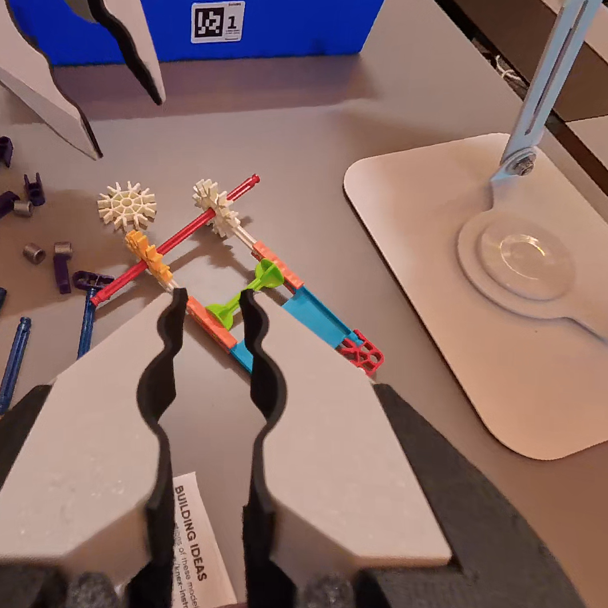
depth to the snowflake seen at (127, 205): 290mm
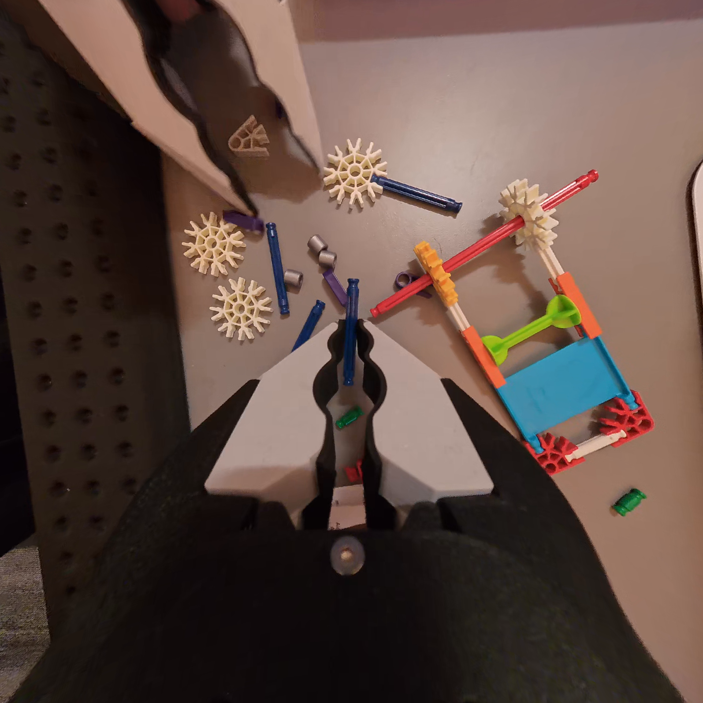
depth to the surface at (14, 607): 1145mm
